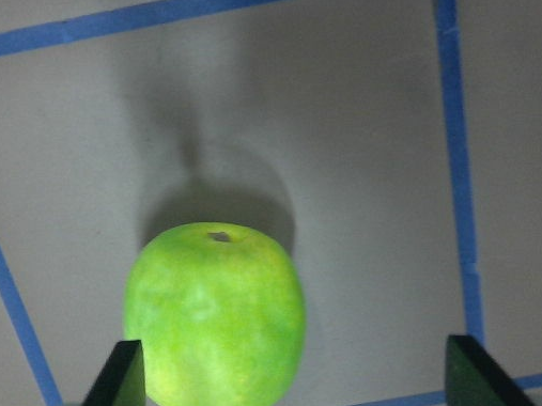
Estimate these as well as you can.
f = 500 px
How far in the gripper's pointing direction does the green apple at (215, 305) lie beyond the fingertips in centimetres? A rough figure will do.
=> 4 centimeters
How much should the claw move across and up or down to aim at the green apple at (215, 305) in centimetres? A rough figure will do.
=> Left 3 centimeters, up 0 centimeters
